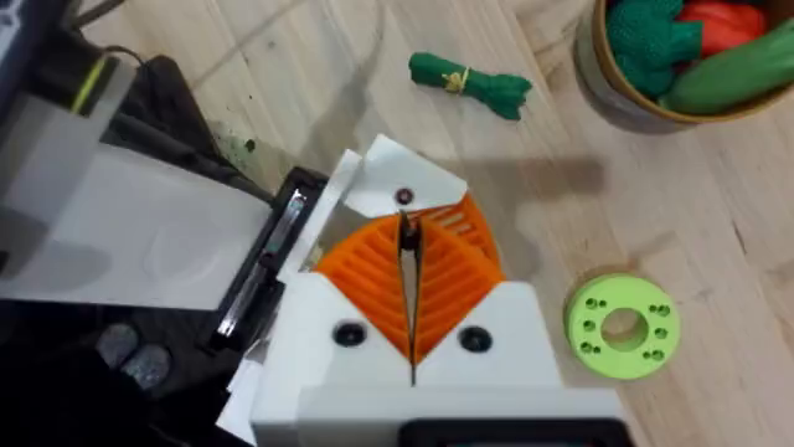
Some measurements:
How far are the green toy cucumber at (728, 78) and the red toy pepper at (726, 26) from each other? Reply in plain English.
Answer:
Looks like 1.7 inches.
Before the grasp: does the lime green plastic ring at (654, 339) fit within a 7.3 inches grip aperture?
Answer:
Yes
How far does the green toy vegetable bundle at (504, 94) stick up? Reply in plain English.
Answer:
It's 0.7 inches tall.
